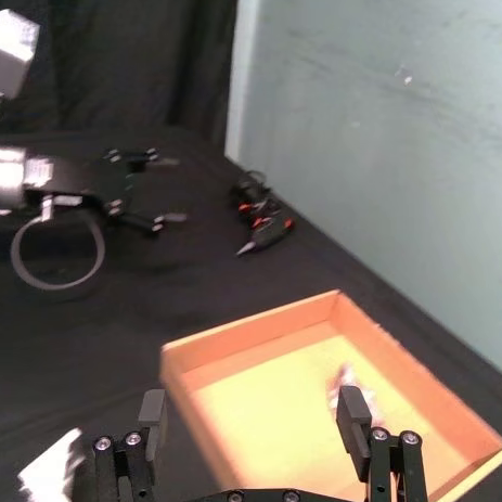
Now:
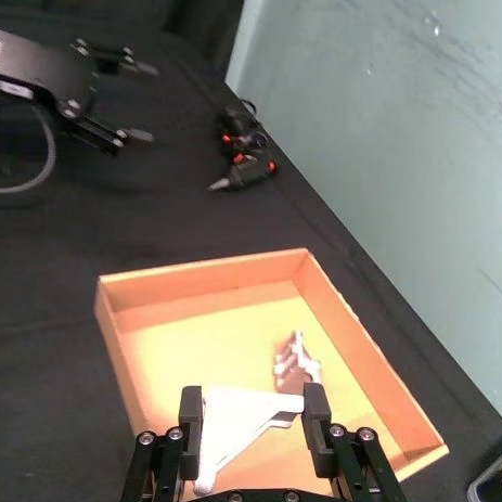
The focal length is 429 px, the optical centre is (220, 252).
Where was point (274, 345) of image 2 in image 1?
[326, 382]
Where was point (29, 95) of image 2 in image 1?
[78, 203]
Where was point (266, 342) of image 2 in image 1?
[318, 381]
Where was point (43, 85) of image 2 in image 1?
[91, 192]
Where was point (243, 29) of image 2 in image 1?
[234, 108]
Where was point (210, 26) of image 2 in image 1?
[206, 112]
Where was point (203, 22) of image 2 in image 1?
[199, 110]
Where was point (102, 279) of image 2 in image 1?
[164, 347]
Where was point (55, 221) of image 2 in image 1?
[112, 305]
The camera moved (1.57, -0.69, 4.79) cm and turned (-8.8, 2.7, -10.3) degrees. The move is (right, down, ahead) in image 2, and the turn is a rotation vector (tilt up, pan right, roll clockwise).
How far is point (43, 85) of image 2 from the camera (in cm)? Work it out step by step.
Same point in image 1: (91, 192)
Lens distortion: small
With the camera's turn undone = (91, 192) rotated by (8.8, -2.7, 10.3) degrees = (83, 96)
Parallax in x = 83 - 43 = 40 px
Pixels from centre = 83 - 220 = -137 px
Depth = (focal length * move right - pixels from centre * move ahead) / parallax = (429 * 1.57 - (-137) * 4.79) / 40 = (673.53 - (-656.23)) / 40 = 1329.76 / 40 = 33.2 cm
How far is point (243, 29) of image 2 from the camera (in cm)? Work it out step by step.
Same point in image 1: (234, 108)
Lens distortion: small
With the camera's turn undone = (234, 108) rotated by (8.8, -2.7, 10.3) degrees = (247, 34)
Parallax in y = 34 - 29 = 5 px, too small to triangulate
Depth ≈ 106.6 cm
